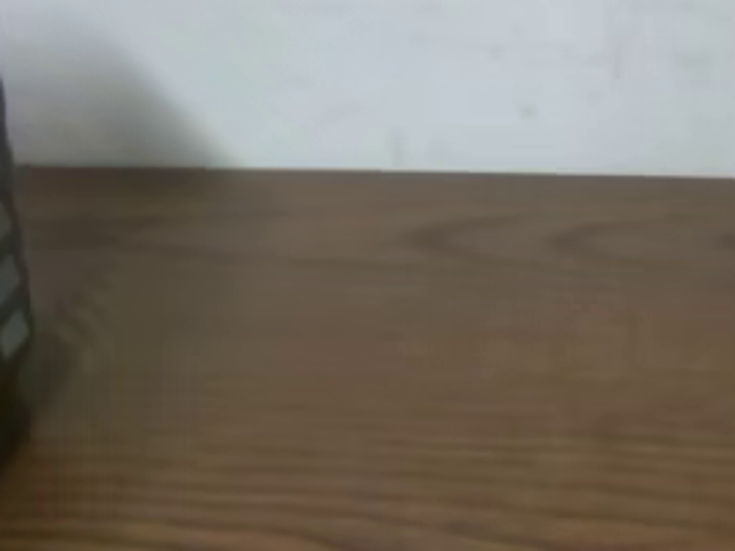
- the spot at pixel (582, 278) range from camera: 478 mm.
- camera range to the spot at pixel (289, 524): 336 mm.
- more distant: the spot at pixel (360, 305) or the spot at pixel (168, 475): The spot at pixel (360, 305).
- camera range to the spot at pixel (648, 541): 309 mm.
